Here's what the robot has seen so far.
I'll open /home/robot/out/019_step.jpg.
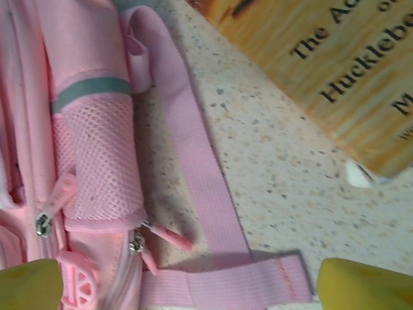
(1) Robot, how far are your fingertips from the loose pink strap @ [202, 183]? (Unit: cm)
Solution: 9cm
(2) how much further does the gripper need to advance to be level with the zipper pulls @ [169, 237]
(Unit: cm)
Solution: 8cm
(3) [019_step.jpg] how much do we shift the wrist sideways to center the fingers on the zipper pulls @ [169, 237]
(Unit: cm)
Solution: left 1cm
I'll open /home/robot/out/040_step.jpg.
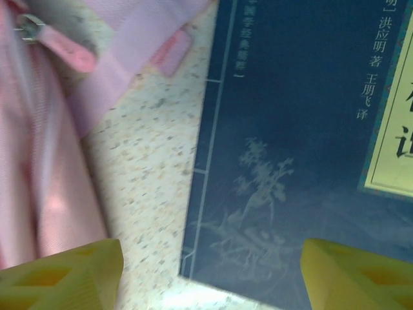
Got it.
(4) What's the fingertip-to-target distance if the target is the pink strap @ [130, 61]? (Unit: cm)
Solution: 12cm
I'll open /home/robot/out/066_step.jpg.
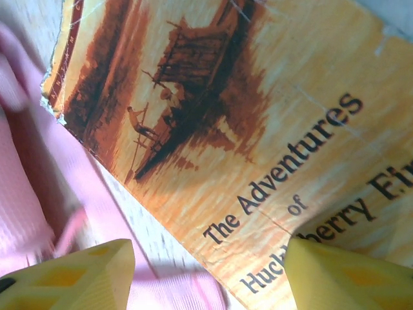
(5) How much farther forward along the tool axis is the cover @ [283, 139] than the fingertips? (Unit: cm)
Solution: 1cm
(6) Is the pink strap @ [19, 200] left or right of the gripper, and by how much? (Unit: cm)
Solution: left 11cm
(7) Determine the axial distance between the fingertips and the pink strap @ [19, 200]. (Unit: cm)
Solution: 5cm
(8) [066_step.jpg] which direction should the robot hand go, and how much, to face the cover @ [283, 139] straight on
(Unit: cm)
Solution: right 2cm / up 4cm
